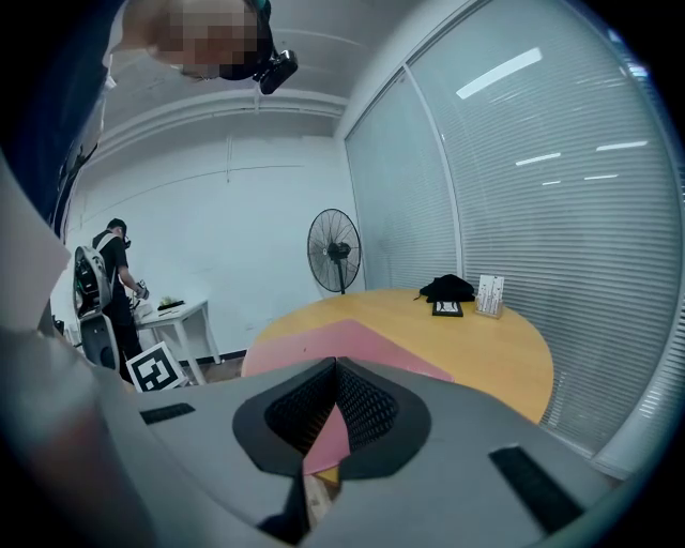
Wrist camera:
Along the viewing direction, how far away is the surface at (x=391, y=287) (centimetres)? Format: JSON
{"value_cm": 135.4}

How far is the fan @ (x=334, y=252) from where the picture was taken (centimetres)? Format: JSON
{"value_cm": 141.4}

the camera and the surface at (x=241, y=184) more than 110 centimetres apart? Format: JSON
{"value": true}

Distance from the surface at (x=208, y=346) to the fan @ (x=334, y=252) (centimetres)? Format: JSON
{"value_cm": 163.3}

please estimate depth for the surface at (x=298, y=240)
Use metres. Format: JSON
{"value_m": 1.630}

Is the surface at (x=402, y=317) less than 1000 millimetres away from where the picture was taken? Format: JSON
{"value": true}

